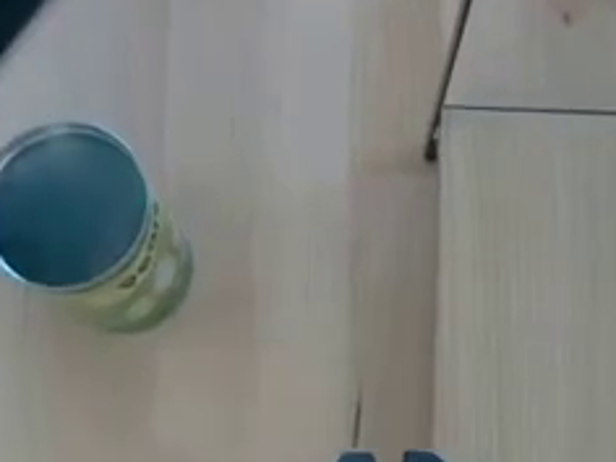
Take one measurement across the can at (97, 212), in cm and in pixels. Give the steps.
True span ≈ 6.3 cm
Edge pixels: (51, 294), (132, 153)
Span in the image = √((132 − 51)² + (294 − 153)²) = 163 px
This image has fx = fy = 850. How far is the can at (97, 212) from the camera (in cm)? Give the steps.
Distance = focal length × true span / span in the image = 850 × 6.3 / 163 = 32.9 cm
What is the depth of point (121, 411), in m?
0.41
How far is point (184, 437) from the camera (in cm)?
40.6
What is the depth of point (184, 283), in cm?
40.7
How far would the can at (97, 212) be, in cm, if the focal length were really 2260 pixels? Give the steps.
Distance = focal length × true span / span in the image = 2260 × 6.3 / 163 = 87.3 cm
